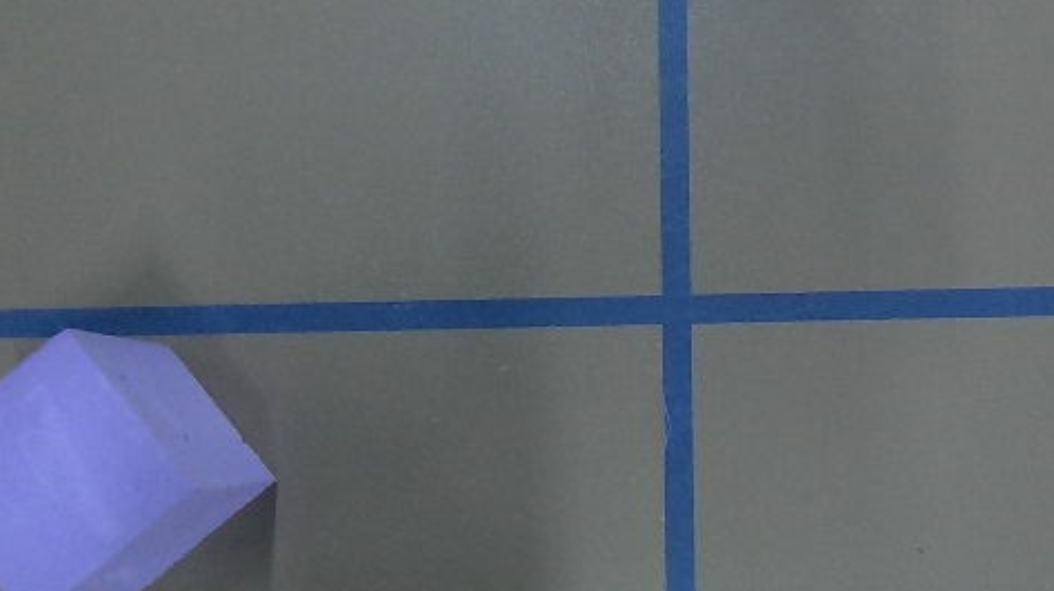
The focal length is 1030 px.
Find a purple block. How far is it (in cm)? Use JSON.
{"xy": [105, 469], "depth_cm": 28.7}
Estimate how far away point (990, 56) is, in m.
0.356
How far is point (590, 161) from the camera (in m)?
0.354
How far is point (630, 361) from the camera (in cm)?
35.2
